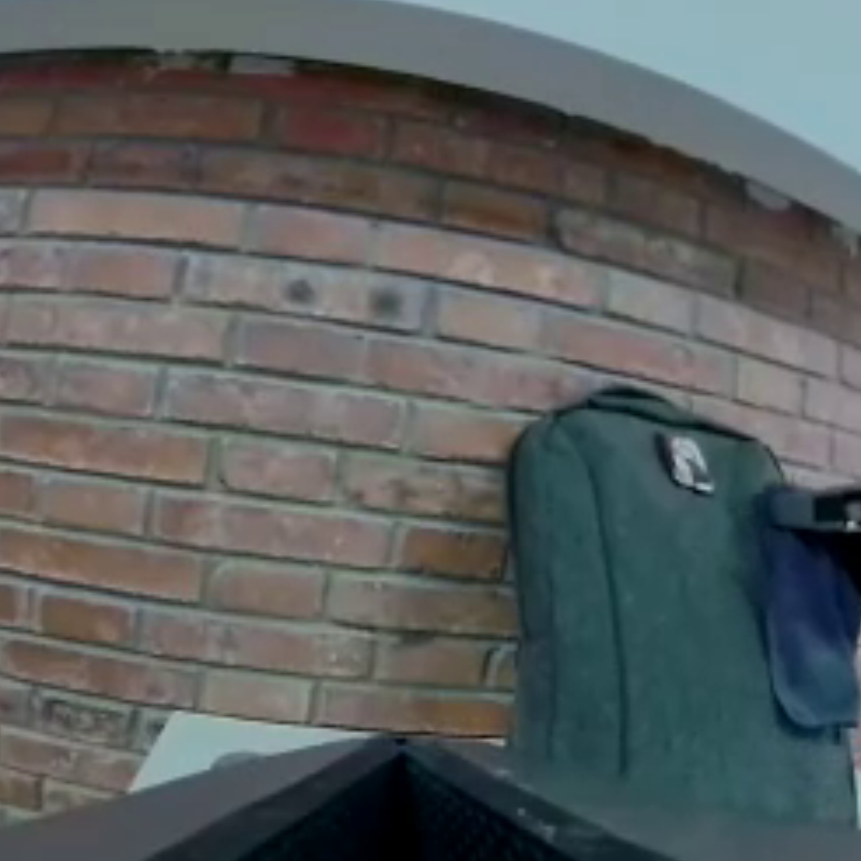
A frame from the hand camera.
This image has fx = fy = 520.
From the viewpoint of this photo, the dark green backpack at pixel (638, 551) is 13.7 in away.
